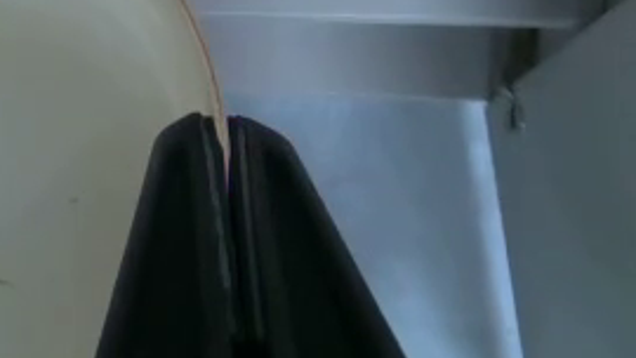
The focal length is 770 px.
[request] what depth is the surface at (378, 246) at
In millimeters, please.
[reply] 990mm
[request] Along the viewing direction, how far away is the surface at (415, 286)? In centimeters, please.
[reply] 99.0cm
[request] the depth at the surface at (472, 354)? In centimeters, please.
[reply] 98.9cm
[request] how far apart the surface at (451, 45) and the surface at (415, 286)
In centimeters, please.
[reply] 30.4cm
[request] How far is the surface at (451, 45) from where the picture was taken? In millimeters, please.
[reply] 862mm
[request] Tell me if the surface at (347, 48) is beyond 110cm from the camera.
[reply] no
